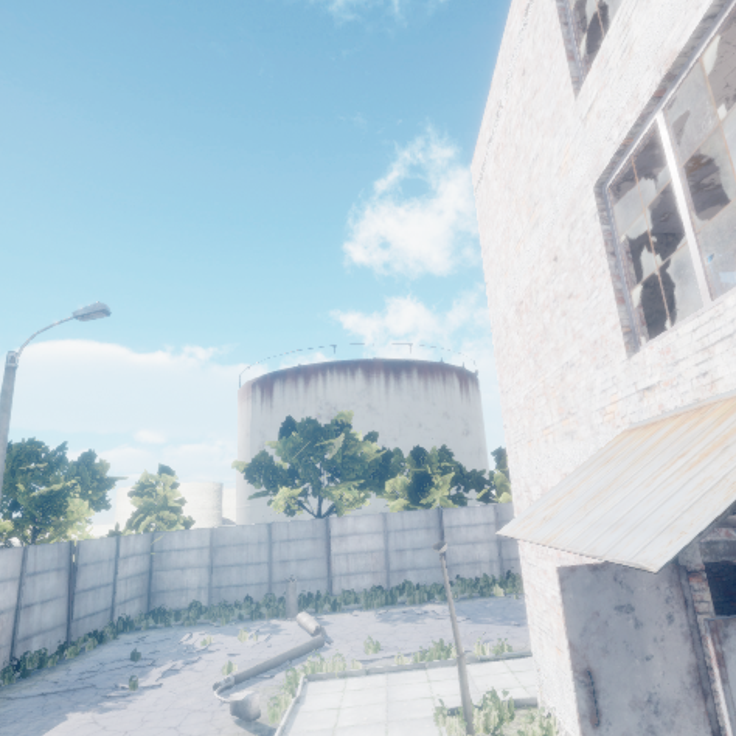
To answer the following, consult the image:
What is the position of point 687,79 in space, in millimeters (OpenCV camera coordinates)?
(2876, -2588, 4145)

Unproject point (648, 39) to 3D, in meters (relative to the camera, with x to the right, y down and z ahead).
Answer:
(2.69, -3.14, 4.45)

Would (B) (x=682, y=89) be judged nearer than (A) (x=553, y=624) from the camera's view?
Yes

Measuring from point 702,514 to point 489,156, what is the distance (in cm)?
1030

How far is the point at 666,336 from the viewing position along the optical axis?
4442 millimetres

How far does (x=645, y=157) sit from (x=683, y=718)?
5.94 metres

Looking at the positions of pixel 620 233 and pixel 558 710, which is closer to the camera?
pixel 620 233

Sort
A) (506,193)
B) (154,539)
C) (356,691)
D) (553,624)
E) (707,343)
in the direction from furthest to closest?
(154,539), (356,691), (506,193), (553,624), (707,343)

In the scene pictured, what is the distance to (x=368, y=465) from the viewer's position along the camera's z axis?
2859 centimetres

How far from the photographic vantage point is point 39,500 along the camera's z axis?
23.3 metres

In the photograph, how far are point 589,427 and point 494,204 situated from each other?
6.14 meters

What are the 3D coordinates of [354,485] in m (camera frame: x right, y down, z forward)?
(-0.55, 6.55, 28.17)

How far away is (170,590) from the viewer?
25.5 m

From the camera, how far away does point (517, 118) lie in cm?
861

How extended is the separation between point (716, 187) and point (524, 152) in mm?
3167

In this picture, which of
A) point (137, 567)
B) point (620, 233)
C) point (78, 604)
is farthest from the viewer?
point (137, 567)

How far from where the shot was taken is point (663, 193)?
6451 millimetres

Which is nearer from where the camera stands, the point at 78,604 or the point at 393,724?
the point at 393,724

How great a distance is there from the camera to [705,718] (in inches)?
163

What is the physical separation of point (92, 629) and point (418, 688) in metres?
14.8

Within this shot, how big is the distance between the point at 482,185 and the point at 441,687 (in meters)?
11.7

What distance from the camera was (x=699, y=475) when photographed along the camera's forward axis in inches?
99.5

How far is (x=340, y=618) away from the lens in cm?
1969
